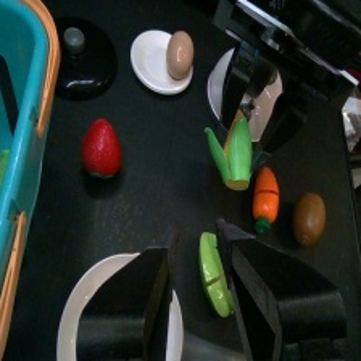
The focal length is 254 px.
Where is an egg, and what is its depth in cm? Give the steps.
Location: (179, 54)
Endpoints: (166, 55), (192, 55)
Size in the image = 192 - 166 = 26 px
Real size ≈ 4.2 cm
Depth = focal length × real size / size in the image = 254 × 4.2 / 26 = 41.0 cm
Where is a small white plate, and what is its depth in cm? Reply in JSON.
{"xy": [160, 60], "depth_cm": 43.2}
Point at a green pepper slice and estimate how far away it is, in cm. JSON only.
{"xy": [215, 274], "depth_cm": 30.1}
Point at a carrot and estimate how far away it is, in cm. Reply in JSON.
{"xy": [268, 197], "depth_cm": 36.3}
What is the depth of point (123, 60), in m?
0.414
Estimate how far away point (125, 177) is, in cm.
34.5
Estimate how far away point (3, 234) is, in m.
0.150
